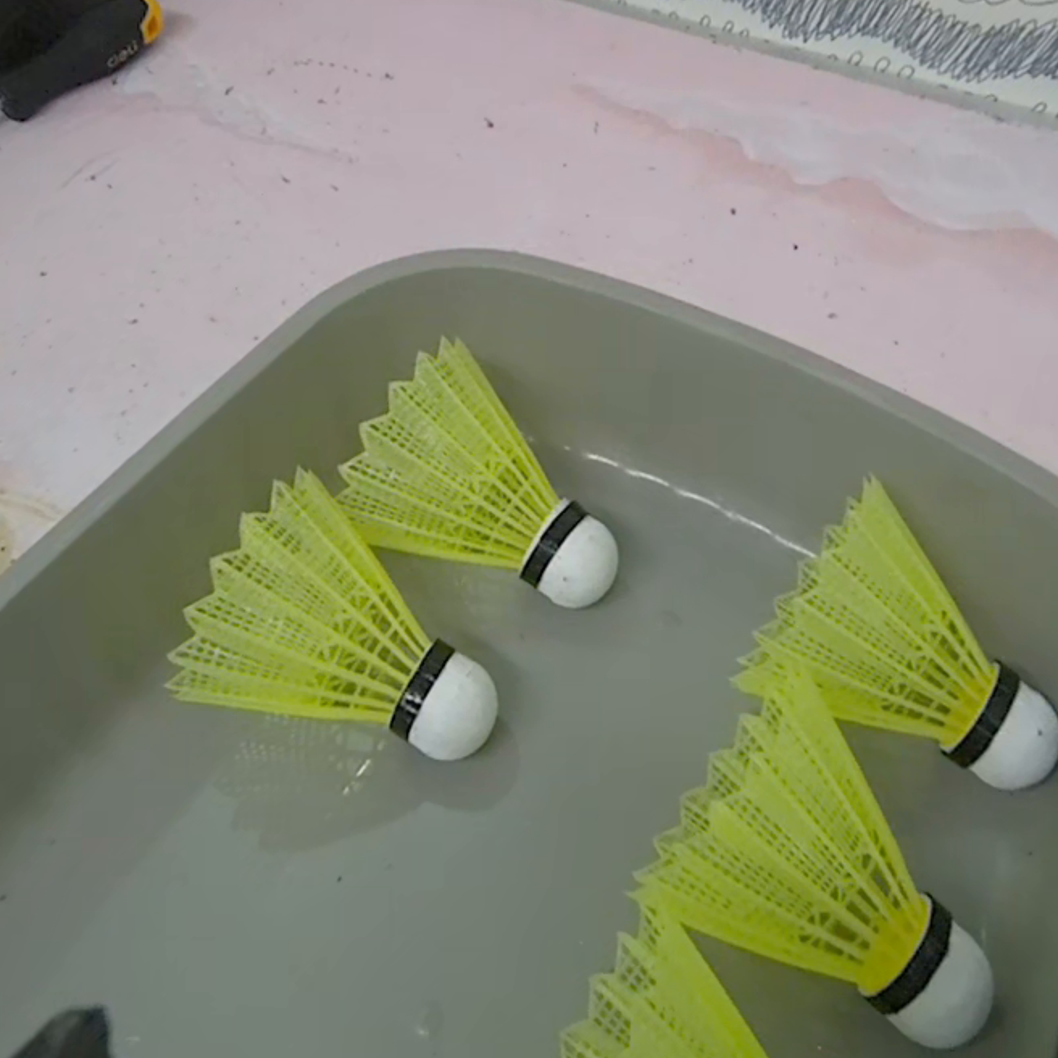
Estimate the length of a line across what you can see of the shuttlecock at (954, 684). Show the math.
Actual size ≈ 7.8 cm
Endpoints: (800, 577), (1057, 756)
Size in the image = sqrt((1057 - 800)^2 + (756 - 577)^2) = 313 px
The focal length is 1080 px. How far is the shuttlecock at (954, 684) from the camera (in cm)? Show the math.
Depth = focal length * actual size / size in the image = 1080 * 7.8 / 313 = 26.9 cm
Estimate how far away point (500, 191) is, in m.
0.46
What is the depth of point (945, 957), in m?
0.24
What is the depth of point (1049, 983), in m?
0.23
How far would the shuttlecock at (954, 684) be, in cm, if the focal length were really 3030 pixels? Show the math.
Depth = focal length * actual size / size in the image = 3030 * 7.8 / 313 = 75.5 cm
